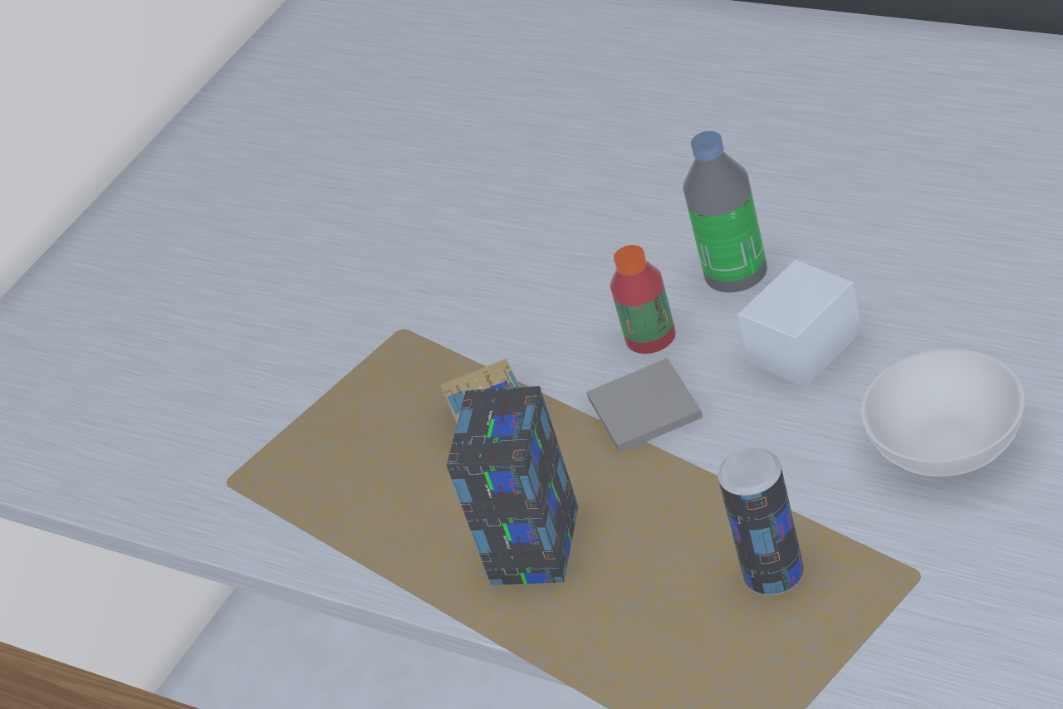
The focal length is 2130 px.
1. quick check: the point at (552, 540) or the point at (510, 223) closer to cam?
The point at (552, 540) is closer to the camera.
2. does the point at (995, 451) sit further than 4 m away from the lens
no
3. What is the distance between the camera and the box at (800, 322)?
Close to 1.99 m.
